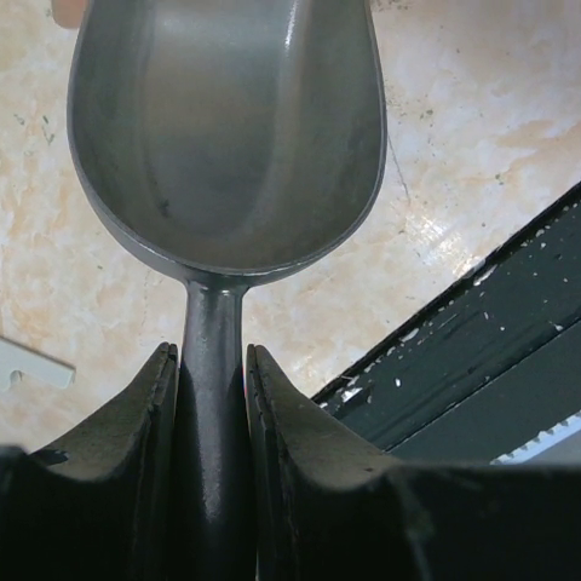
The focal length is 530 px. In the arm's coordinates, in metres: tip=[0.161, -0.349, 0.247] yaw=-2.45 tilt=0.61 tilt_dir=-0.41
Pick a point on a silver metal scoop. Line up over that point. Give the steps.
Silver metal scoop: at (229, 138)
Where the gripper would land: (317, 213)
Error right in the image ≈ -0.005 m
Error up in the image ≈ 0.058 m
Image right, in the arm's axes = (cos(yaw), sin(yaw)) = (cos(-2.45), sin(-2.45)) = (-0.770, -0.638)
Image up, in the arm's axes = (-sin(yaw), cos(yaw)) = (0.638, -0.770)
Move = error right · image right + error up · image up = -0.005 · (-0.770, -0.638) + 0.058 · (0.638, -0.770) = (0.041, -0.041) m
Target = tip + move = (0.161, -0.349) + (0.041, -0.041) = (0.202, -0.390) m
Length of the move = √(0.041² + (-0.041)²) = 0.058 m
Lined up before moving (within 0.02 m)? 0.058 ≥ 0.02, so no
